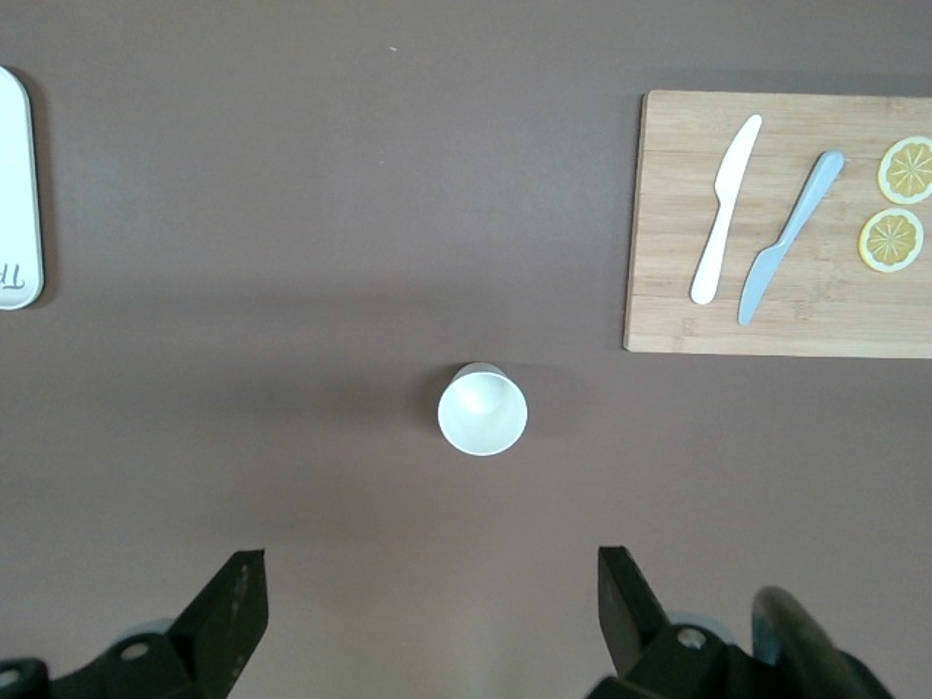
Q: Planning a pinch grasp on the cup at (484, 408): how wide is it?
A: 8.3 cm
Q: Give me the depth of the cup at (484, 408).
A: 56.0 cm
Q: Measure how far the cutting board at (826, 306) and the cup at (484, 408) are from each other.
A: 34.9 cm
